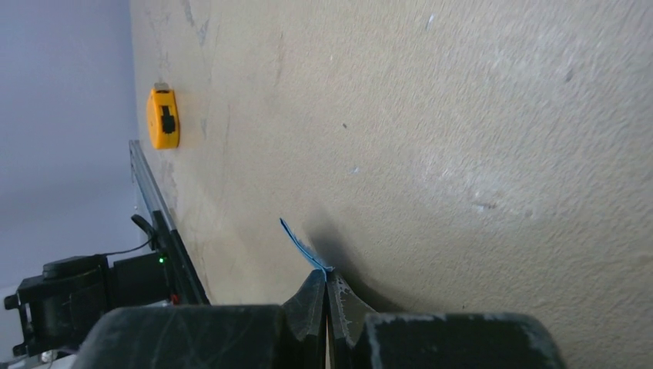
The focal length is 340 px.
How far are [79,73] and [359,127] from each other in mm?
565

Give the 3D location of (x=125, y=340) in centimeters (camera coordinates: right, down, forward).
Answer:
(-2.6, 1.9, 4.1)

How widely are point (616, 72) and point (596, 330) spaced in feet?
0.18

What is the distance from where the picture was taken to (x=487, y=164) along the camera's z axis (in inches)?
3.49

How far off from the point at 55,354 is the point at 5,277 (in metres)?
0.41

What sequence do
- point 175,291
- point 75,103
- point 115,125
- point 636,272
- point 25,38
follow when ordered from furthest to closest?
point 115,125
point 75,103
point 25,38
point 175,291
point 636,272

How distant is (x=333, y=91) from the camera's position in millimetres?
136

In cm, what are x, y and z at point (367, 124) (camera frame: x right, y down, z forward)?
(1.3, -2.4, 12.3)

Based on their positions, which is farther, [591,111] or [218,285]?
[218,285]

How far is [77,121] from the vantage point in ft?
1.76

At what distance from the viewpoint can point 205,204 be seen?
0.31 m

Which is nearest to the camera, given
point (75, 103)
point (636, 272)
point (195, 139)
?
point (636, 272)

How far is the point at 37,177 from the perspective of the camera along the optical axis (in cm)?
54.6

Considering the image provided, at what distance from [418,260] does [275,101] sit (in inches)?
4.36

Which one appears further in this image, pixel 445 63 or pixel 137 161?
pixel 137 161

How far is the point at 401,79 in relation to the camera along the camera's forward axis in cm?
10.8

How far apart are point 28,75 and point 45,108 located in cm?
5.1

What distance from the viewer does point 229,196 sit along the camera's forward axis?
25.3 centimetres

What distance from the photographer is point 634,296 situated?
6.8 cm

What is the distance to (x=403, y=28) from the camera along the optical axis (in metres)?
0.10

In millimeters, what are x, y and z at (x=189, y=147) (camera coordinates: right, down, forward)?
(-138, -40, 322)

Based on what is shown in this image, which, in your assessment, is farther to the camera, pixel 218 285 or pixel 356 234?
pixel 218 285

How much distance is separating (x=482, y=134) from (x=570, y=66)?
24 mm
